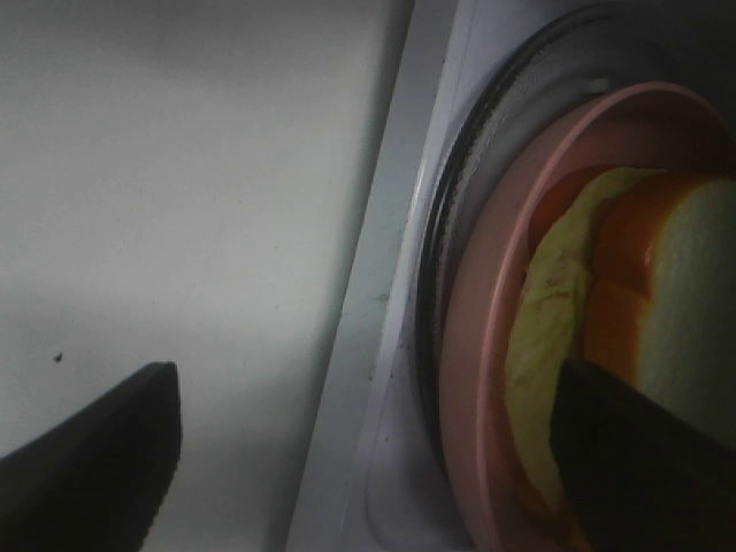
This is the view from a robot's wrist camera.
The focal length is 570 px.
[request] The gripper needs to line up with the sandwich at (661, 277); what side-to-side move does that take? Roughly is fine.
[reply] Right by 0.10 m.
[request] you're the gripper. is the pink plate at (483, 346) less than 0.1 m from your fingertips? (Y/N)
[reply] Y.
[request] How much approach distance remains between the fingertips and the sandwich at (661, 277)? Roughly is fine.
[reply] 0.08 m.
